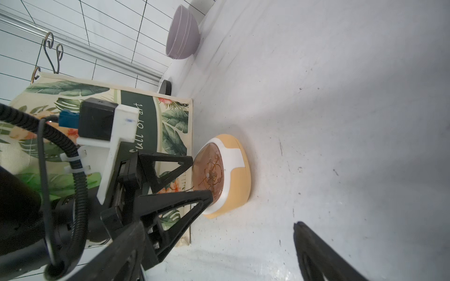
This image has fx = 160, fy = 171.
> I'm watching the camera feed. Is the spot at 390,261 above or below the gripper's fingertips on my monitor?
below
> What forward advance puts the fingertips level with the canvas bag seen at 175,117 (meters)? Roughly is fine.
0.27 meters
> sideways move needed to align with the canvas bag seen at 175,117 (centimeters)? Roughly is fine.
10 centimeters to the left
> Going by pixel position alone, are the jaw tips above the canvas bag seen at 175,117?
no
